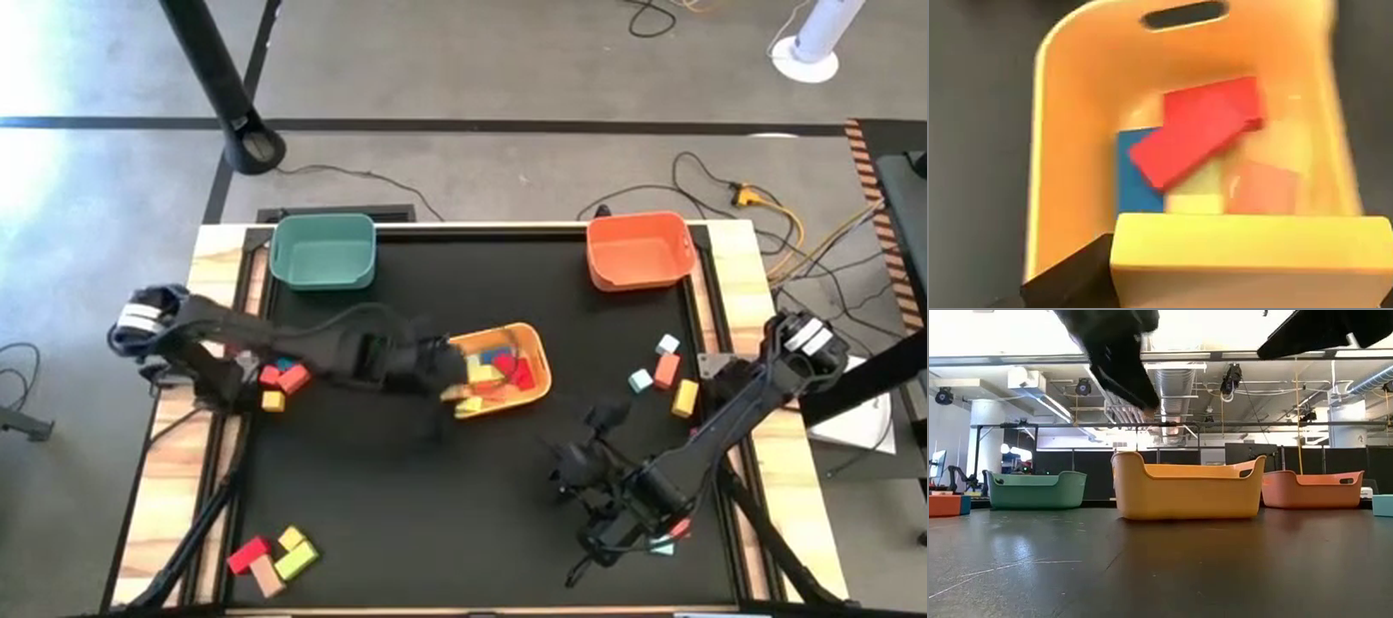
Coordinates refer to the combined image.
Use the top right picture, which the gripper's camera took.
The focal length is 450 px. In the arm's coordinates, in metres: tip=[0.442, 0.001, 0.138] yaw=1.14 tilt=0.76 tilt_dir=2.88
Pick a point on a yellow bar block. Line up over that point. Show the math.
Yellow bar block: at (1252, 266)
Where the gripper would land: (1252, 252)
Gap right in the picture ≈ 0.001 m
Gap up in the picture ≈ -0.006 m
Picture right, in the arm's axes = (cos(yaw), sin(yaw)) = (cos(1.14), sin(1.14)) = (0.418, 0.909)
Picture up, in the arm's axes = (-sin(yaw), cos(yaw)) = (-0.909, 0.418)
Move = gap right * picture right + gap up * picture up = 0.001 * (0.418, 0.909) + (-0.006) * (-0.909, 0.418) = (0.006, -0.002) m
Goal = tip + move = (0.442, 0.001) + (0.006, -0.002) = (0.448, -0.001) m
Length of the move = sqrt(0.006^2 + (-0.002)^2) = 0.006 m
Lined up before the move (within 0.02 m)? 0.006 < 0.02, so yes
